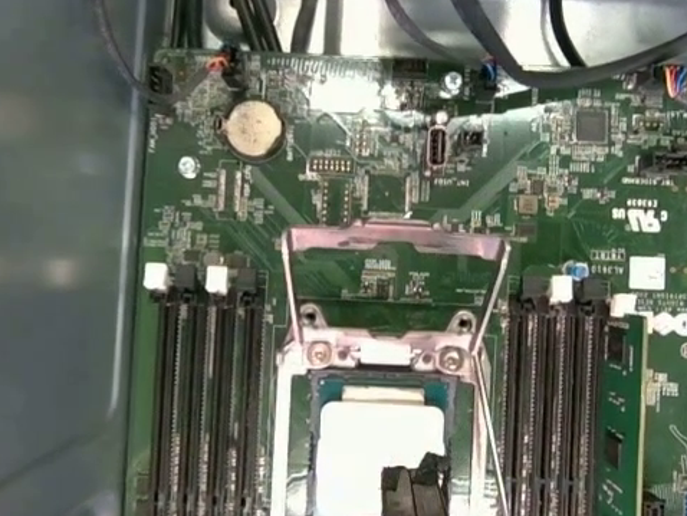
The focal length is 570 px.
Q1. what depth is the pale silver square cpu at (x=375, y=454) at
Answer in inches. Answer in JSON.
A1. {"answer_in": 7.7}

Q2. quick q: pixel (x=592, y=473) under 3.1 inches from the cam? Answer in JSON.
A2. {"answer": false}

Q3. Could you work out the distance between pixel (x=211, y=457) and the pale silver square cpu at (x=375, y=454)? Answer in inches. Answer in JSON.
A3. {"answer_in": 2.3}

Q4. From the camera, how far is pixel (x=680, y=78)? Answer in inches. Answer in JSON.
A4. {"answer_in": 7.3}

